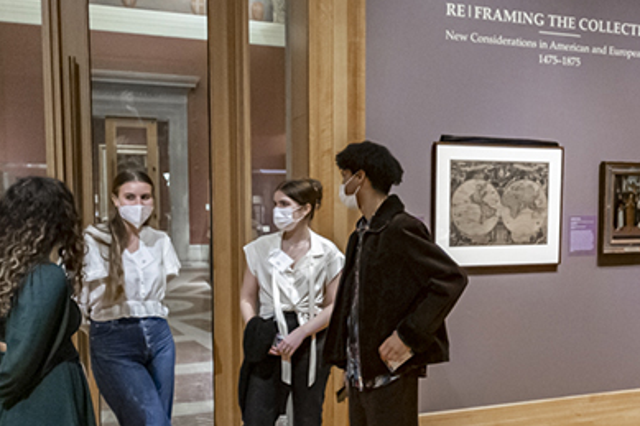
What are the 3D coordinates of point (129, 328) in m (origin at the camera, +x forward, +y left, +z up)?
(3.60, 0.90, -0.57)

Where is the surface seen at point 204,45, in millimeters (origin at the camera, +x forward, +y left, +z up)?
(4931, 730, 1105)

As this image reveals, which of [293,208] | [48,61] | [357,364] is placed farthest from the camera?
[48,61]

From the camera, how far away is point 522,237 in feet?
15.4

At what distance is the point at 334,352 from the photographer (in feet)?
10.4

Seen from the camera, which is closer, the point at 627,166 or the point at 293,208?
the point at 293,208

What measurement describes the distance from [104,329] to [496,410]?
2.59 metres

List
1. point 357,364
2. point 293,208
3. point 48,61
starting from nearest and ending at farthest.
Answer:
point 357,364
point 293,208
point 48,61

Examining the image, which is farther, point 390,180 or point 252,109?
point 252,109

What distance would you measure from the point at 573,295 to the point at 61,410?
3540 millimetres

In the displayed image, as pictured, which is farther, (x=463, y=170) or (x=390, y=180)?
(x=463, y=170)

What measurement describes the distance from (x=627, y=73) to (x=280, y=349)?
3268mm

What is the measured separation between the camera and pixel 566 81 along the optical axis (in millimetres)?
4790

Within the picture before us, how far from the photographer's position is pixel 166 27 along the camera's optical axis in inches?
204

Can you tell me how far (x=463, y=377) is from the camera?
15.1 feet

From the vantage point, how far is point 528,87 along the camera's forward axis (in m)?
4.72

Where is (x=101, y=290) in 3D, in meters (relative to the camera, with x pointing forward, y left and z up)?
(3.58, 1.02, -0.38)

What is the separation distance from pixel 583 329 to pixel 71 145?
360cm

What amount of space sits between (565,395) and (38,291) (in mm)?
3732

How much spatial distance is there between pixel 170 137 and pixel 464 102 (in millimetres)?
1965

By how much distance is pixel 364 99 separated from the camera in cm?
440

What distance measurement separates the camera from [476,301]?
15.3 feet

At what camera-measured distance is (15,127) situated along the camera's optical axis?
173 inches
